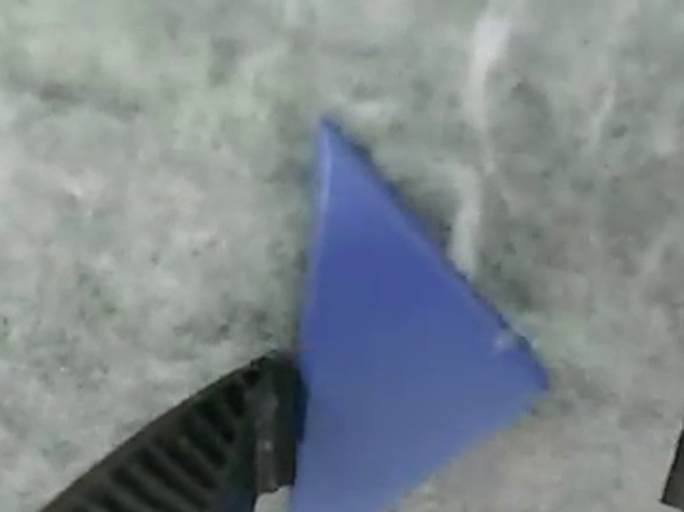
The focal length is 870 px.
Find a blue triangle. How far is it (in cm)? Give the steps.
Location: (392, 343)
Endpoints: (298, 347), (540, 362)
Span in pixels = sqrt((540 - 298)^2 + (362 - 347)^2) = 242 px
True span ≈ 3.3 cm
Depth = focal length * true span / span in pixels = 870 * 3.3 / 242 = 11.9 cm
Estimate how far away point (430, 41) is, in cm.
10.8
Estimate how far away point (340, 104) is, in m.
0.11
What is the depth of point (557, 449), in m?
0.13
